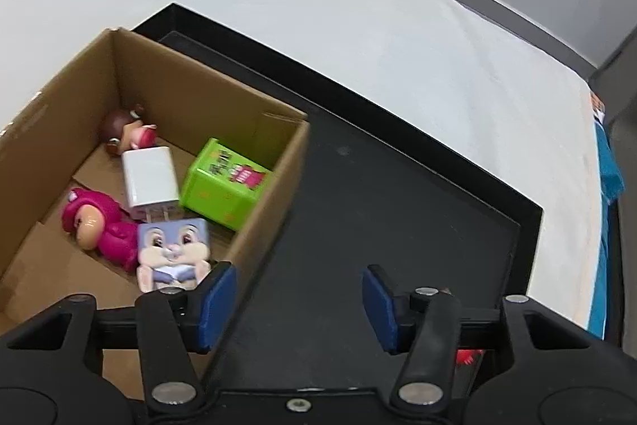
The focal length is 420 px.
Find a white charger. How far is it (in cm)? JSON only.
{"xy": [150, 179], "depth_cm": 29.0}
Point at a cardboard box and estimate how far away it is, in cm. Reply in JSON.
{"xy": [25, 263], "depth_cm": 25.3}
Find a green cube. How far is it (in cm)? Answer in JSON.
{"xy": [225, 184], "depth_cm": 27.1}
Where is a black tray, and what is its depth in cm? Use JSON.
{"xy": [466, 233], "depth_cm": 36.7}
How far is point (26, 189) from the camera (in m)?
0.24
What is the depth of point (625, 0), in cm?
110.9
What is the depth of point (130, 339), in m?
0.09
